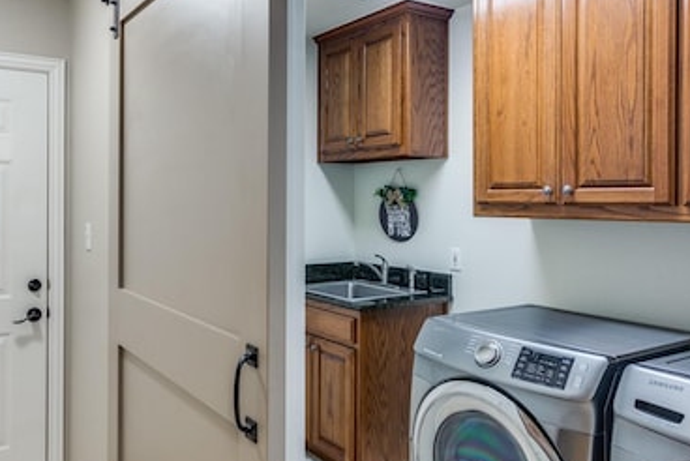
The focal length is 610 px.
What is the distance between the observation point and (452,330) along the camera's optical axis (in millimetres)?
2306

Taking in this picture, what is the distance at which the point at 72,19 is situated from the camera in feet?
8.52

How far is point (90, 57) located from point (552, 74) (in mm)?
1784

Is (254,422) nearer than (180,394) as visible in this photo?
Yes

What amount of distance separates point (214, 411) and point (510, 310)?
169cm

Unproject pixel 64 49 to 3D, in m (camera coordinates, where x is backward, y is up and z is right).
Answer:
(-2.63, 0.84, -1.30)

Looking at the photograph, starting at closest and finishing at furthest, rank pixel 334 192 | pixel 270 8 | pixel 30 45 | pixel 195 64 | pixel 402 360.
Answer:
pixel 270 8 < pixel 195 64 < pixel 30 45 < pixel 402 360 < pixel 334 192

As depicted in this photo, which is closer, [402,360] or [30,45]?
[30,45]

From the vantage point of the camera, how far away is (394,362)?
10.2ft

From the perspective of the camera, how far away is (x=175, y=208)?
4.79 feet

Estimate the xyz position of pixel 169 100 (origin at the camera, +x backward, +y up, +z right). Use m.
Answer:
(-1.48, 0.33, -0.45)

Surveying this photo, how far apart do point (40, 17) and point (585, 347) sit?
8.36ft

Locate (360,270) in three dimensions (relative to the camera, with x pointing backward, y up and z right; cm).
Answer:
(-382, -24, 8)

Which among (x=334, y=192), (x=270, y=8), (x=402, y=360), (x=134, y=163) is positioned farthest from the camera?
(x=334, y=192)

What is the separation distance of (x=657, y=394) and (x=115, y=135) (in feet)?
5.50

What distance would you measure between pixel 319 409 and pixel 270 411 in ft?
7.17

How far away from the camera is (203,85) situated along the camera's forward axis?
1.33 m

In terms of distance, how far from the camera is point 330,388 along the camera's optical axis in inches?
124

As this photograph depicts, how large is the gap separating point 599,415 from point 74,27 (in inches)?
98.9

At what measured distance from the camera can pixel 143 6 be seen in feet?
5.29

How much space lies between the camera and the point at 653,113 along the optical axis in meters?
2.04

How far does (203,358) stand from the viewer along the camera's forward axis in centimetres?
134

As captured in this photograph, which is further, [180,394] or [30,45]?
[30,45]
